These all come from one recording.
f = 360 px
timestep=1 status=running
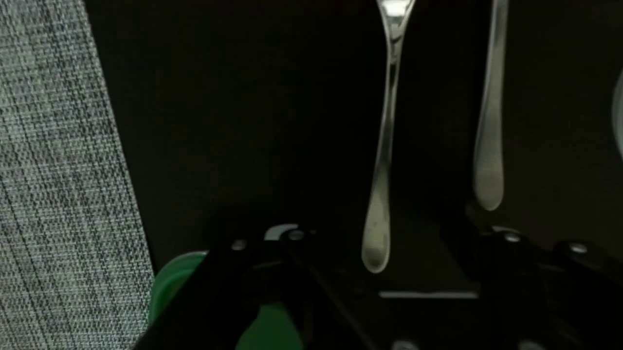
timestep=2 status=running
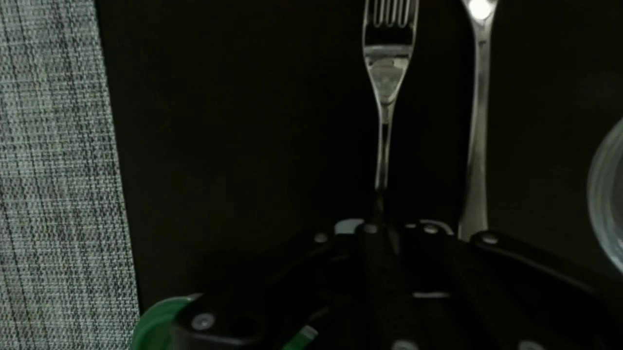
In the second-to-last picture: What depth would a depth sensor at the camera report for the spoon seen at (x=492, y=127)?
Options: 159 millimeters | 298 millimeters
159 millimeters

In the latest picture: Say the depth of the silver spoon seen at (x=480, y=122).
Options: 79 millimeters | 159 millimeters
159 millimeters

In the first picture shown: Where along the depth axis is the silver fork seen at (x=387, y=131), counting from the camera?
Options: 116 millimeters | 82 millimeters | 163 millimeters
163 millimeters

